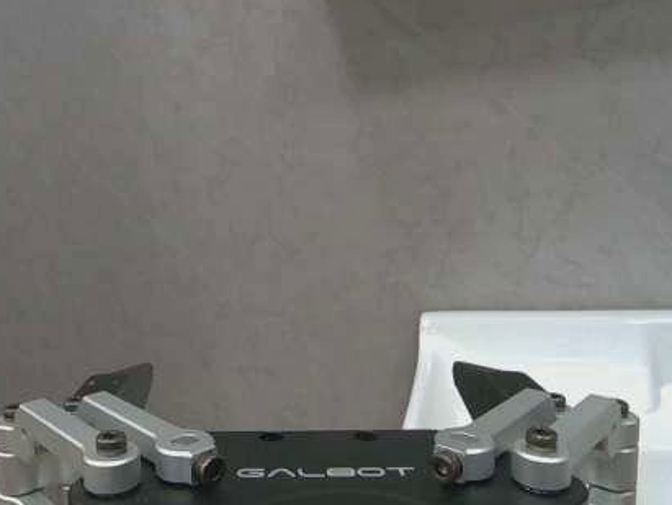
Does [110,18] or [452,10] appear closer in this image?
[452,10]

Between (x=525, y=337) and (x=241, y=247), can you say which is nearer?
(x=525, y=337)

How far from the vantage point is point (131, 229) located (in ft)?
2.49

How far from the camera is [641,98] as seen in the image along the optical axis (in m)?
0.60

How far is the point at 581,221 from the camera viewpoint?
2.122 ft

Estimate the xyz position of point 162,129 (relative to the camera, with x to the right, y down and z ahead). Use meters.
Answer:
(-0.198, -0.140, 0.712)

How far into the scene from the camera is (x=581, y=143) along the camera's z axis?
62.5cm

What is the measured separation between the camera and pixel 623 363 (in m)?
0.64

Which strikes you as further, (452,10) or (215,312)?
(215,312)

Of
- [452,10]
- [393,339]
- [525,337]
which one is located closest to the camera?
[452,10]

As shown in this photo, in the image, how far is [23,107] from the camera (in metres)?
0.74

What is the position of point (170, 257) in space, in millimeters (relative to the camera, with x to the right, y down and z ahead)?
(-199, 6, 758)

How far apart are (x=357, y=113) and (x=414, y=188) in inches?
3.83

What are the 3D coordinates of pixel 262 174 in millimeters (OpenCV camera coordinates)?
(-82, -87, 701)

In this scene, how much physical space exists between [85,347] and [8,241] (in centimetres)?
17.3

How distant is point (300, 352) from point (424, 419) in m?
0.22

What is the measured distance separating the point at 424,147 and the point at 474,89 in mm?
74

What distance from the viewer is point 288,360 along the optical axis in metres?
0.76

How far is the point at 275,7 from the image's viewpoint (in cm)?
64.4

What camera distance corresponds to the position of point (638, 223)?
2.089 ft

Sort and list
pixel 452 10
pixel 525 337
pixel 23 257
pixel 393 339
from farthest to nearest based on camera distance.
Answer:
pixel 23 257 > pixel 393 339 > pixel 525 337 > pixel 452 10

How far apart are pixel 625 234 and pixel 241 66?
16.49 inches

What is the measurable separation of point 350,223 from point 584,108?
25.1 cm
